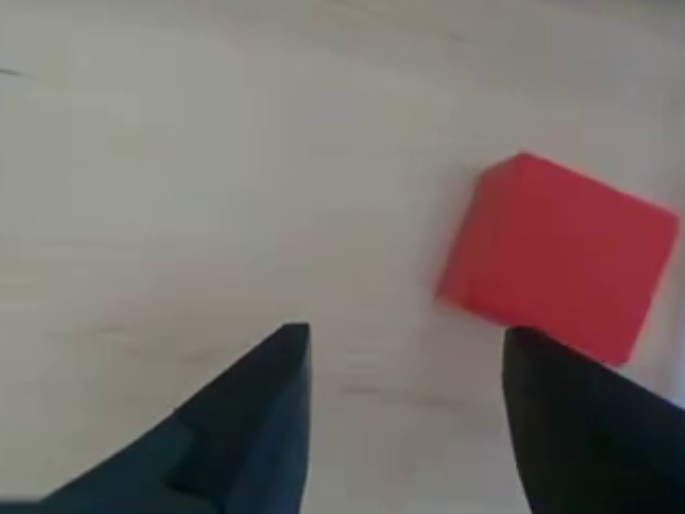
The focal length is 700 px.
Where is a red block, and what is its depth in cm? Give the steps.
Location: (562, 248)
Edges: (466, 219), (652, 293)
Size in pixels = sqrt((652 - 466)^2 + (293 - 219)^2) = 200 px
Real size ≈ 3.8 cm
Distance = focal length * real size / size in pixels = 700 * 3.8 / 200 = 13.3 cm
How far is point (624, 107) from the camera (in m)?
0.153
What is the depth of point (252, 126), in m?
0.149
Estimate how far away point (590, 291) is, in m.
0.126
